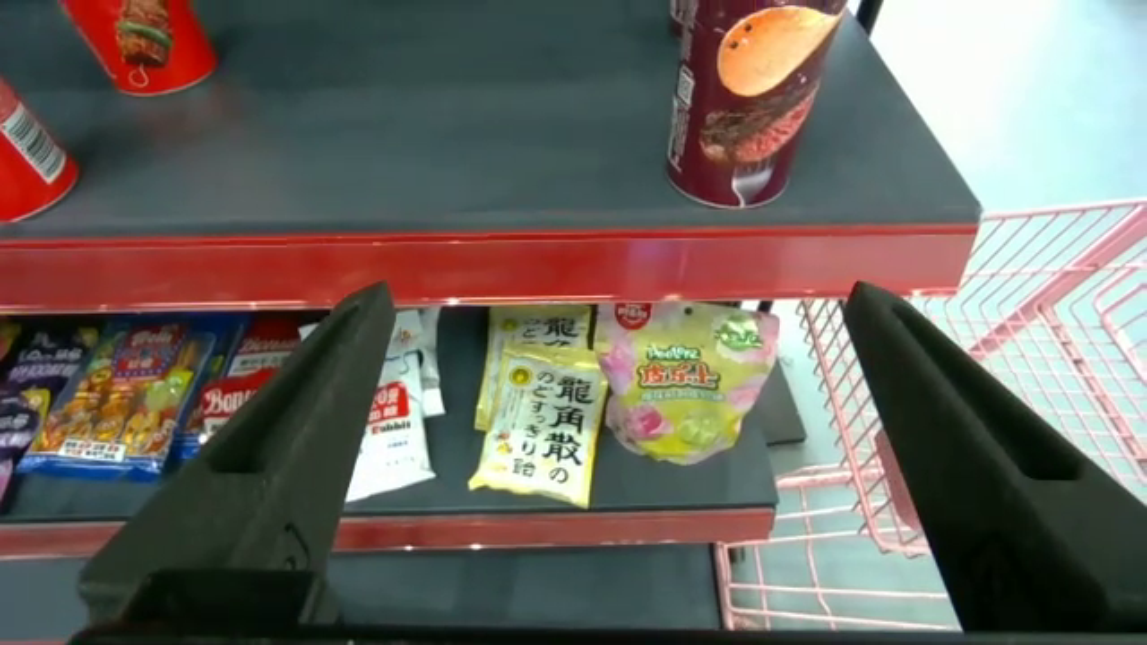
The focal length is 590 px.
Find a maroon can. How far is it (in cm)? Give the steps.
Pixel: (744, 99)
Edges: (672, 101), (811, 104)
Size in the image = sqrt((811 - 672)**2 + (104 - 101)**2) = 139 px
Physical size ~ 6.3 cm
Depth = focal length * physical size / size in the image = 590 * 6.3 / 139 = 26.7 cm
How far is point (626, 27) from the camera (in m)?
0.446
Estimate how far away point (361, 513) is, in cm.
64.1
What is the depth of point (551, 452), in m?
0.654
